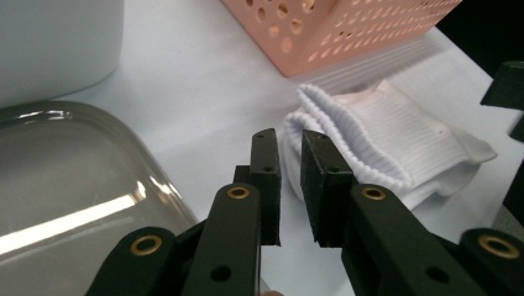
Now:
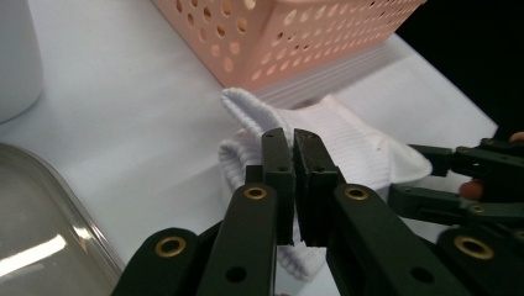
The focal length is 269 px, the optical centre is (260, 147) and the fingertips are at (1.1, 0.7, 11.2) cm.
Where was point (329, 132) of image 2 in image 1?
[390, 118]
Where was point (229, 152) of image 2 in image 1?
[296, 125]
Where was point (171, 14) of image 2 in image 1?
out of view
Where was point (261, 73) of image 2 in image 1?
[316, 55]
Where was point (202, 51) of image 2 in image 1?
[257, 32]
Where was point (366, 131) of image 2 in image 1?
[425, 117]
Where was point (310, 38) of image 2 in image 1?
[355, 25]
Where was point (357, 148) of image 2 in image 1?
[419, 134]
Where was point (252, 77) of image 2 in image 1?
[309, 58]
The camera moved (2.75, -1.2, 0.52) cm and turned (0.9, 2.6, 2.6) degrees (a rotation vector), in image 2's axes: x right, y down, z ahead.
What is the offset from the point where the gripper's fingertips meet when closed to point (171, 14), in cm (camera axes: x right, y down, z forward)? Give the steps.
In image 1: out of view, so can't triangulate
Estimated depth ≈ 20.1 cm
Right of the camera ≈ -6.8 cm
Down from the camera ≈ -10.1 cm
Offset = (right, down, depth) − fingertips = (-6.8, -10.1, 20.1) − (1.1, 0.7, 11.2) = (-7.9, -10.8, 8.9) cm
If I closed now, would that point be between the fingertips? no
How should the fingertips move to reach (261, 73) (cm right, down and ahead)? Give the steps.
In image 1: (316, 55)
Lens distortion: small
Without the rotation = (316, 55) rotated by (-0.9, -2.6, -2.6) degrees = (299, 58)
Shift in x = 299 − 261 = 38 px
Pixels from centre = 299 − 260 = 39 px
Depth = (focal length × move right − pixels from centre × move ahead) / shift = (269 × 2.75 − 39 × 0.52) / 38 = (739.75 − 20.28) / 38 = 719.47 / 38 = 18.9 cm
Right of the camera = (x − centre x) × depth / focal length = (261 − 260) × 18.9 / 269 = 0.1 cm
Down from the camera = (y − centre y) × depth / focal length = (73 − 147) × 18.9 / 269 = -5.2 cm
Offset = (right, down, depth) − fingertips = (0.1, -5.2, 18.9) − (1.1, 0.7, 11.2) = (-1.0, -5.9, 7.7) cm
If I closed now, would that point be between the fingertips? no
